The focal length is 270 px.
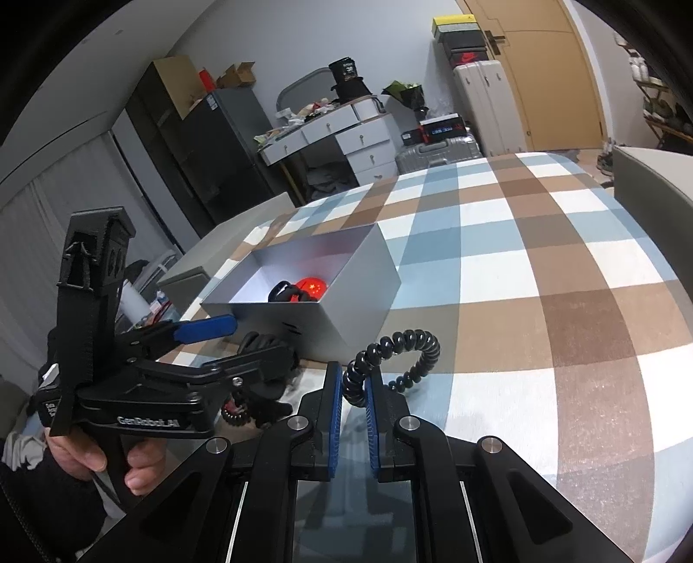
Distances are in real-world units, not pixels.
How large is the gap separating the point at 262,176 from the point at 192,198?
1023mm

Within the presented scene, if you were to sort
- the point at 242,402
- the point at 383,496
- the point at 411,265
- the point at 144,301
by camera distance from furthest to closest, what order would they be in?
the point at 144,301, the point at 411,265, the point at 242,402, the point at 383,496

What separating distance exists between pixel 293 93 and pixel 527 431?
240.0 centimetres

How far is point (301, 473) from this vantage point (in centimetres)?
6.4

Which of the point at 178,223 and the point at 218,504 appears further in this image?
the point at 178,223

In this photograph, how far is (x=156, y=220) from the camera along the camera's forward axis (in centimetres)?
252.9

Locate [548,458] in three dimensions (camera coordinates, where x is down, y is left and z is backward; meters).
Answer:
(0.077, -0.095, -0.088)

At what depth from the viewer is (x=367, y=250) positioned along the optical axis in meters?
0.193

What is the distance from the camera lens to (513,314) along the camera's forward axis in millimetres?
163

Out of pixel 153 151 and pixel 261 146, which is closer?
pixel 261 146

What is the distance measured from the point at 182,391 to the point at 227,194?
8.035 ft

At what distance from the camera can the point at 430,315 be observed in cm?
19.9

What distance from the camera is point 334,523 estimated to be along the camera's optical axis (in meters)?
0.107

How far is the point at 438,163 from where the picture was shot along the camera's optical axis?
124.0cm

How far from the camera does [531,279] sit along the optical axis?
177 millimetres

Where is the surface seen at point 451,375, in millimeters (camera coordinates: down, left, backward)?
(46, -60, -153)

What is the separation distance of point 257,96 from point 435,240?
2.485 meters

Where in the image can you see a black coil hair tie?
(399, 354)
